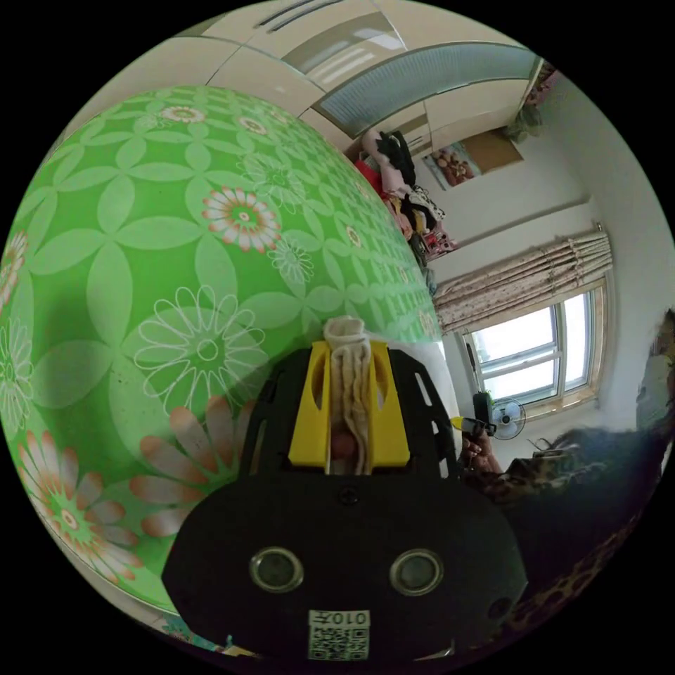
> distance from camera to pixel [491, 204]?
Options: 123.8 centimetres | 250.6 centimetres
123.8 centimetres
> pixel [422, 338] further than 80 centimetres from cam
Options: No | Yes
No
> Please estimate how far pixel [224, 235] lies from pixel [261, 378].
Options: 11.6 centimetres | 19.4 centimetres
11.6 centimetres
> From where the camera stands, is pixel [258, 195] or pixel [224, 235] closer?
Options: pixel [224, 235] | pixel [258, 195]
pixel [224, 235]
